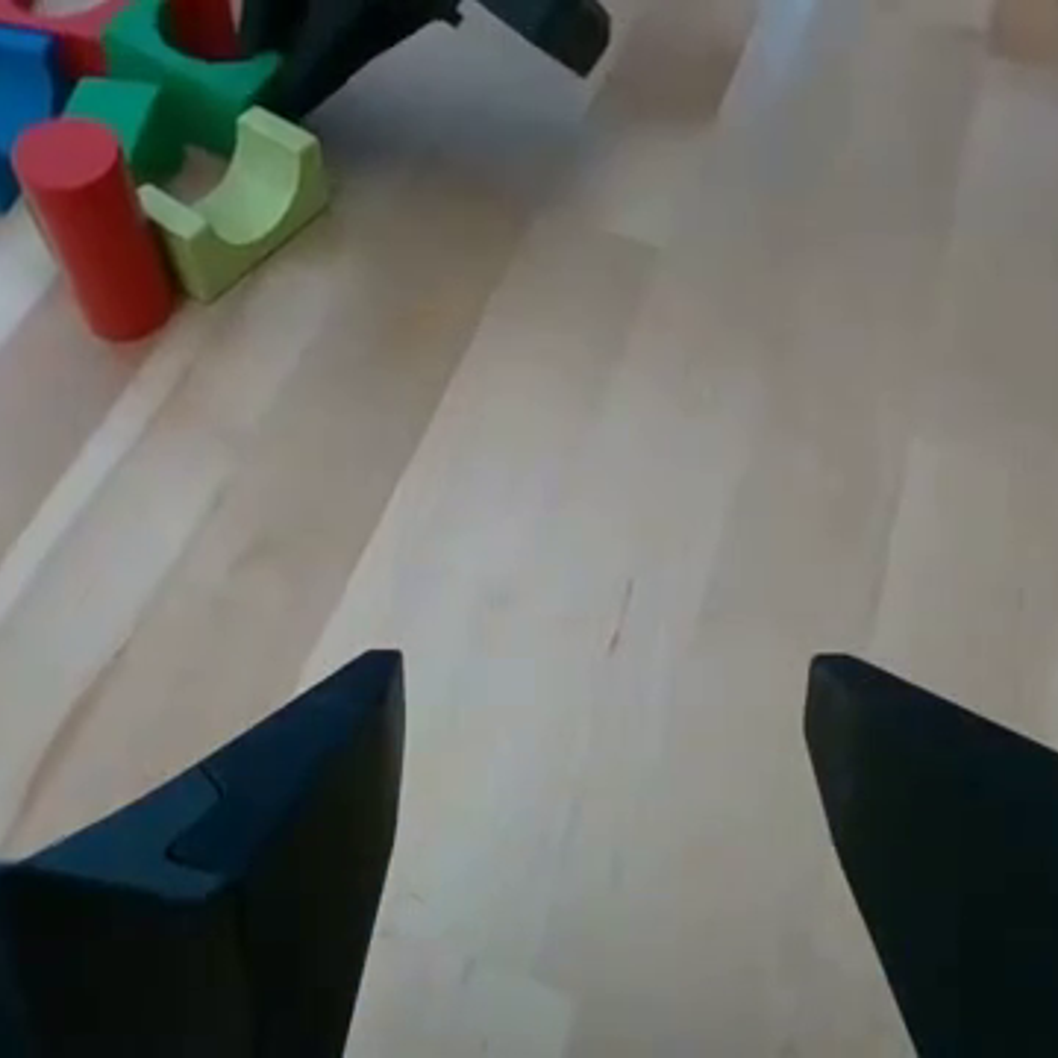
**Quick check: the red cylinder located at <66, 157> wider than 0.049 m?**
no

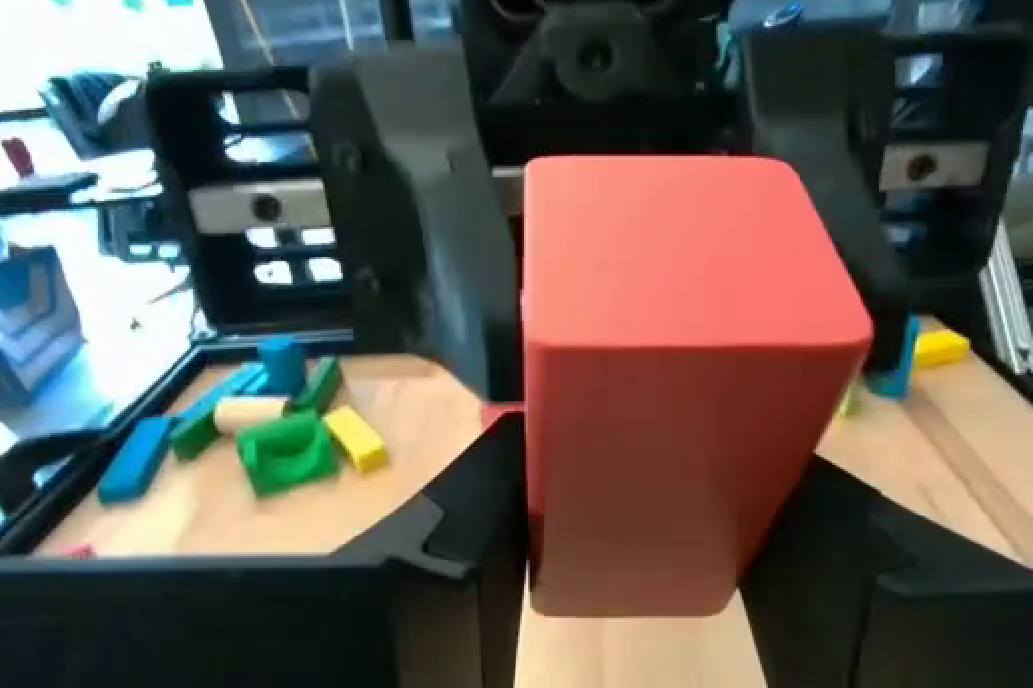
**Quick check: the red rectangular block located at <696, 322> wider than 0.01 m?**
yes

